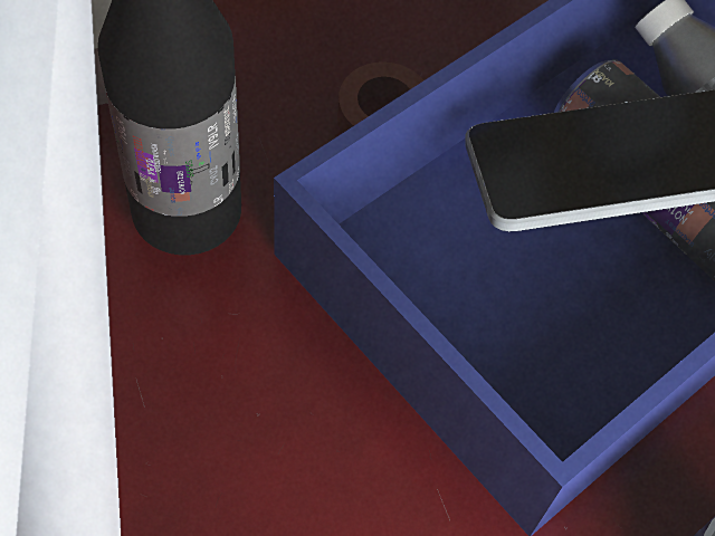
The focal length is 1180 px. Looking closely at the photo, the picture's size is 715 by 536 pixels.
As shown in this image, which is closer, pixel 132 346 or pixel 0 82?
pixel 0 82

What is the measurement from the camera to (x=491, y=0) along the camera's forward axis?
73.3cm

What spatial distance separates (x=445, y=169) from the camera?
666mm

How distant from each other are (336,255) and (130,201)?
0.12 metres

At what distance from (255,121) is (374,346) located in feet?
0.54

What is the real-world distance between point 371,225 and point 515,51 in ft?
0.40

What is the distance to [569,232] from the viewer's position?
65.0 centimetres

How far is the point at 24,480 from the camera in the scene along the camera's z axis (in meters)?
0.34

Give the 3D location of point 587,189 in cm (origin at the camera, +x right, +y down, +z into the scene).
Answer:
(11.3, -3.9, 57.6)

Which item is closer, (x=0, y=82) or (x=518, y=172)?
(x=0, y=82)

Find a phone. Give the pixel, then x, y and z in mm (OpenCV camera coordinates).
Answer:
(630, 158), at (137, -55, 589)

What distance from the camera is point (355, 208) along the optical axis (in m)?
0.64

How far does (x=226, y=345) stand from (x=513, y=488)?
0.17 m

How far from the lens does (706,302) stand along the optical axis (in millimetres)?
634

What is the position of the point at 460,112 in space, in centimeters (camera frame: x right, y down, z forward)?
(5.7, -8.6, 64.5)

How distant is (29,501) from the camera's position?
1.120ft

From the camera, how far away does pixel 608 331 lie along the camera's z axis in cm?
62.2
